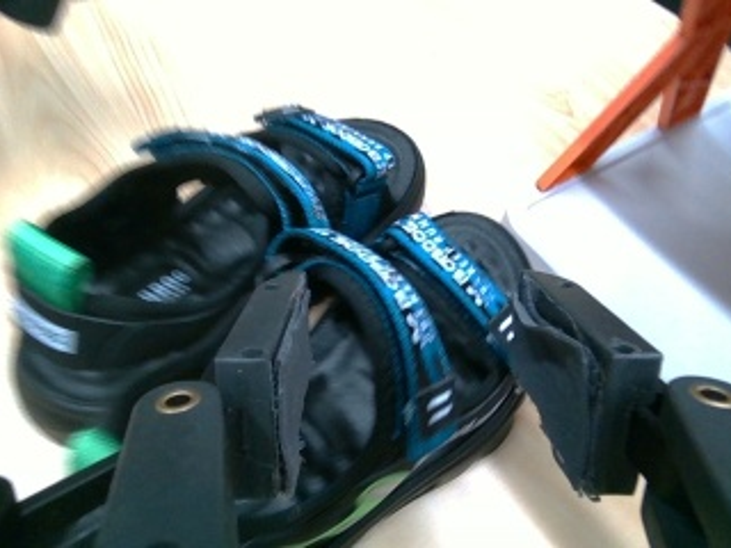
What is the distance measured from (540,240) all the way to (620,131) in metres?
0.075

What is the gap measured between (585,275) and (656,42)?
265 millimetres

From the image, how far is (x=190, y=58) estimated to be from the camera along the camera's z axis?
0.318 meters

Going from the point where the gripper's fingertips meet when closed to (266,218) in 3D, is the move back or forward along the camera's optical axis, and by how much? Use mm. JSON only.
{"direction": "forward", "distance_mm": 43}

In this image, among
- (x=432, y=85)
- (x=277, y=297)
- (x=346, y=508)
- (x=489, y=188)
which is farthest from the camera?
(x=432, y=85)

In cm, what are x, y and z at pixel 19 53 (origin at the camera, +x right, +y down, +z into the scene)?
(-21.2, -13.5, 30.5)

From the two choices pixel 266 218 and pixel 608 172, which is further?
pixel 608 172

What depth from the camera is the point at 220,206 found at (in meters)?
0.217

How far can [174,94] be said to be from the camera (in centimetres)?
29.7

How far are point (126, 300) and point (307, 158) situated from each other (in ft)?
0.297

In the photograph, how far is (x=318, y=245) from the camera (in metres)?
0.146

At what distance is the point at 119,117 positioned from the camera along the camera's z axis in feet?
0.925

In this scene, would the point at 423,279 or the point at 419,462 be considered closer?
the point at 419,462

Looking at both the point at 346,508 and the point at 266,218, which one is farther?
the point at 266,218

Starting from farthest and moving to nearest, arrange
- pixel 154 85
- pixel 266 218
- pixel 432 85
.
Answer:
pixel 432 85 → pixel 154 85 → pixel 266 218

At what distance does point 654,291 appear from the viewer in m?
0.236

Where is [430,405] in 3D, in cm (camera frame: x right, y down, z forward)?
(1.7, 3.4, 13.0)

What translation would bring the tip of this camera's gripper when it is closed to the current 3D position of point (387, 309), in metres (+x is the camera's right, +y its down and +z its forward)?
(-0.004, 0.003, 0.018)

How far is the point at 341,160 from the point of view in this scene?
0.193 m

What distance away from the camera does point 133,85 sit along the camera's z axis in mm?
298

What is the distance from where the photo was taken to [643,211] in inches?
10.44

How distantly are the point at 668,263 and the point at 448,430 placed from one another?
6.87 inches

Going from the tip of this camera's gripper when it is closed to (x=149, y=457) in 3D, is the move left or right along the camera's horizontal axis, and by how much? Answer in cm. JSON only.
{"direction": "left", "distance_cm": 3.4}

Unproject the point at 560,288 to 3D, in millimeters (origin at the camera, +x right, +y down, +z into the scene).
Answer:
(35, 3, 88)

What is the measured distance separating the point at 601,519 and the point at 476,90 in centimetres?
25.7

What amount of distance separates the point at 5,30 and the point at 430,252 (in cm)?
32.5

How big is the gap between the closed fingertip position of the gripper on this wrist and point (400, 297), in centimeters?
2.0
